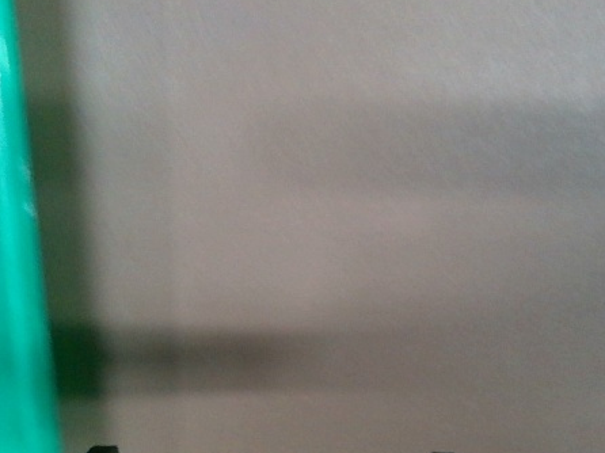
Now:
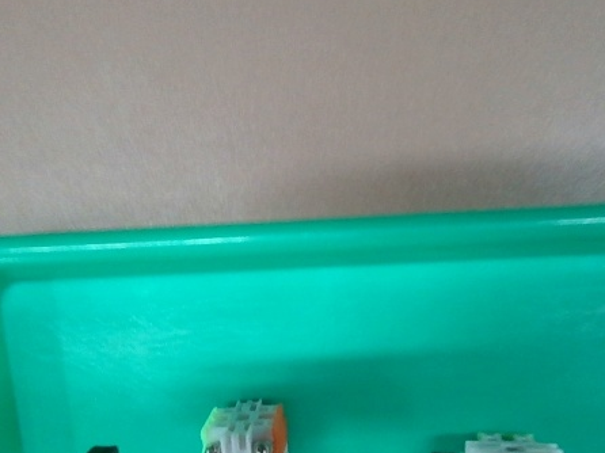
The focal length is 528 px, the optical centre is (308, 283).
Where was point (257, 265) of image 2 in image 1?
out of view
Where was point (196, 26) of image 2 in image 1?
out of view
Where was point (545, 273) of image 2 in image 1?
out of view
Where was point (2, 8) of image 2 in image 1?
out of view
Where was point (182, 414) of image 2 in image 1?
out of view
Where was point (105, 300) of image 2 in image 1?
out of view
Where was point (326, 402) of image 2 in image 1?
out of view
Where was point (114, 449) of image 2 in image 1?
on the gripper
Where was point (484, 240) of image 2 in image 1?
out of view
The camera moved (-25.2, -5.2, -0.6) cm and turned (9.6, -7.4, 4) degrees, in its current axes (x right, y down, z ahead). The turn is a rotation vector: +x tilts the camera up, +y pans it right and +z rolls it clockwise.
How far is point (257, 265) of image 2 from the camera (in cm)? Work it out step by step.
Same point in image 1: out of view, so can't triangulate
Depth ≈ 21.6 cm
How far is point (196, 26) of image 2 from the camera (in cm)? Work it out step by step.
Same point in image 1: out of view, so can't triangulate
Depth ≈ 20.7 cm
